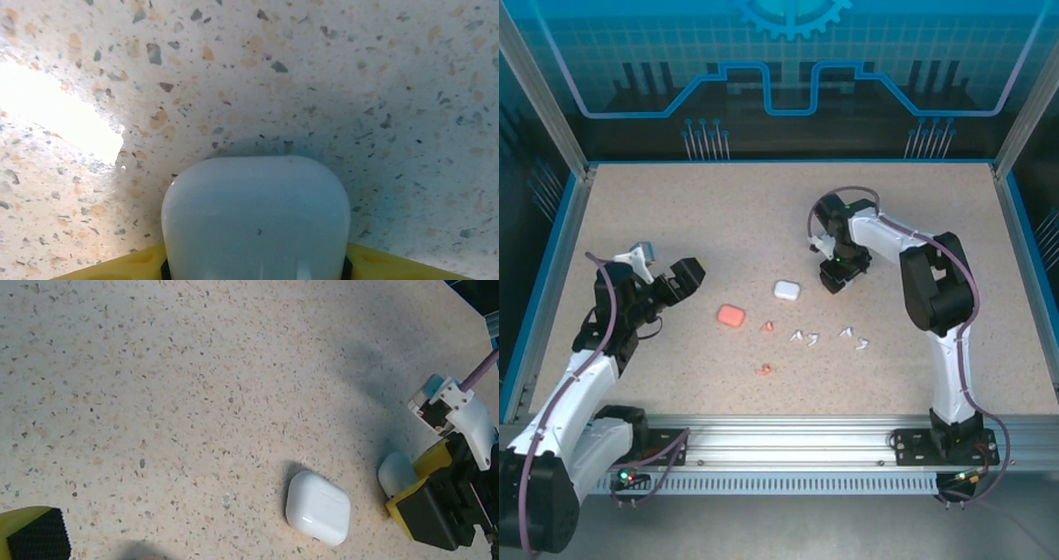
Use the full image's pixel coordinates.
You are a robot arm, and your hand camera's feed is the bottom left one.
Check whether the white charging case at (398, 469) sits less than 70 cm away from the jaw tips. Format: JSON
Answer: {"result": true}
